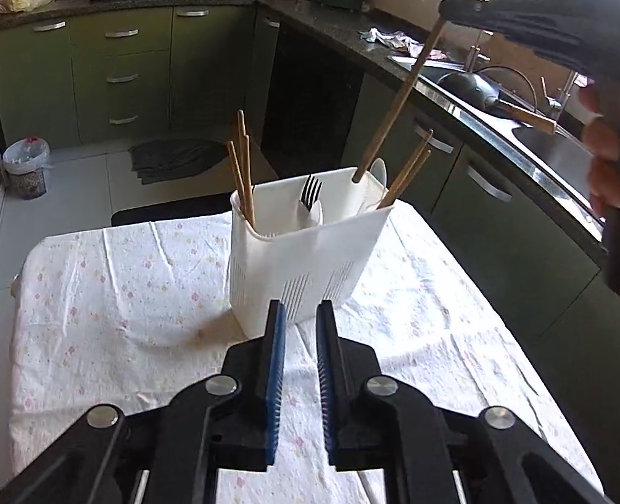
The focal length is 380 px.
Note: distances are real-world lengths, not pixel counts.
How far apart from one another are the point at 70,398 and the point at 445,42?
5.411 ft

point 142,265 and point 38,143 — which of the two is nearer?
point 142,265

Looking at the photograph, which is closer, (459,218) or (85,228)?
(459,218)

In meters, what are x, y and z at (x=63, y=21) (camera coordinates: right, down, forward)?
(-1.047, -0.952, 1.130)

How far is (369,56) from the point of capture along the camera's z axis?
39.08 inches

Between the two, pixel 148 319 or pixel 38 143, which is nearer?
pixel 148 319

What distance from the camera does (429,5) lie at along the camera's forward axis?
134.6cm

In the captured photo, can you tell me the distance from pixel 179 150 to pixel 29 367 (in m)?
1.733

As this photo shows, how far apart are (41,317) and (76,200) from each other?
1393mm

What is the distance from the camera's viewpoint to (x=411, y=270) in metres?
0.522

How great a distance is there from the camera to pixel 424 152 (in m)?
0.319

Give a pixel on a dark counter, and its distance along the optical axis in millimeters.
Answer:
(345, 37), 1126 millimeters

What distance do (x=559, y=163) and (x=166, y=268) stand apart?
1.080 m

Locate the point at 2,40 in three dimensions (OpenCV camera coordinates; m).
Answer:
(-1.314, -0.865, 1.019)

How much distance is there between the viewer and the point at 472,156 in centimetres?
76.6

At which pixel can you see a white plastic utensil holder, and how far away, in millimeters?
(302,253), 320 millimeters

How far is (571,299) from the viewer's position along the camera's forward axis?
0.614 metres

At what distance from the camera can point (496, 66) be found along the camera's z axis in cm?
106.2

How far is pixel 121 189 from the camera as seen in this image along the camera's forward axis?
5.236 ft

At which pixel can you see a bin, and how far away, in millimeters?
[26, 168], 1313 millimeters

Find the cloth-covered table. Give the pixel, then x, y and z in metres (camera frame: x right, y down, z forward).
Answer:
(130, 309), at (-0.201, 0.067, 0.392)

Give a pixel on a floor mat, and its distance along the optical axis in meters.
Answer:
(173, 160), 1.792 meters

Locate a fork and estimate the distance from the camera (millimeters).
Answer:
(310, 193), 348 millimeters
